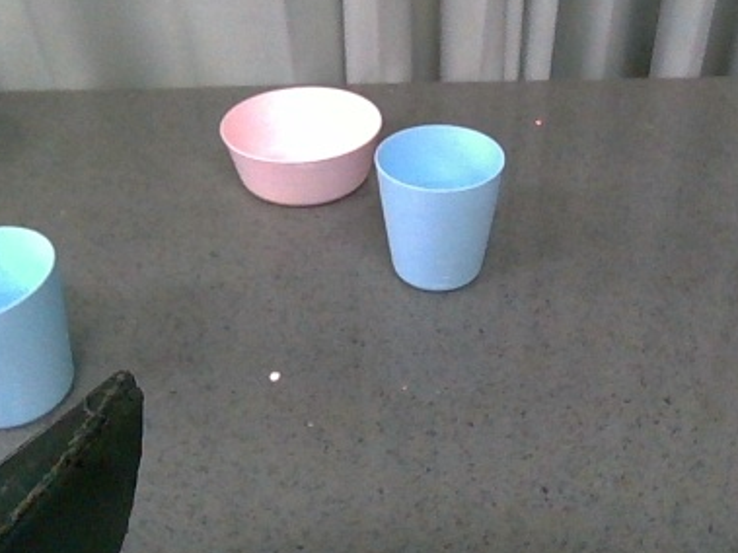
- Would the hand remain short of the blue cup at pixel 2,372 following a 0.29 metres forward move along its axis?
= no
- Which way is the blue cup at pixel 2,372 from the gripper, left or right?
= left
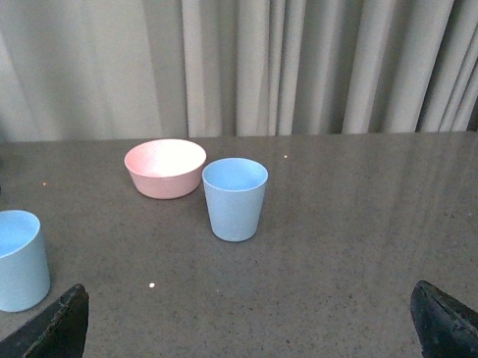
- Would the hand remain short of the cup at pixel 18,264 following a 0.35 metres forward move along its axis?
= no
- Which way is the cup at pixel 18,264 from the gripper, left or right?
= left
